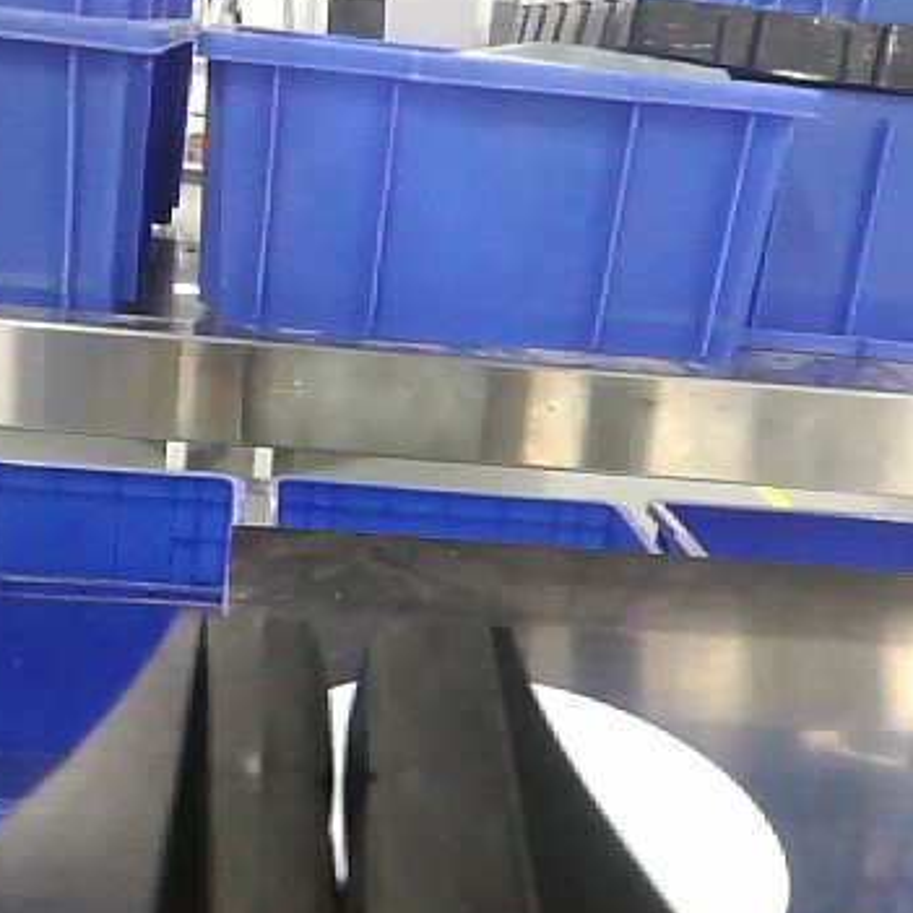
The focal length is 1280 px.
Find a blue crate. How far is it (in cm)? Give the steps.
Position in the image: (401, 193)
Endpoints: (207, 173), (766, 230)
Size in the image = √((766 − 207)² + (230 − 173)²) = 562 px
Real size ≈ 31.9 cm
Depth = focal length × real size / size in the image = 1280 × 31.9 / 562 = 72.7 cm
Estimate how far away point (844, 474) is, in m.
0.700
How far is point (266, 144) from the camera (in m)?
0.706
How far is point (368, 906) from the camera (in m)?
0.080
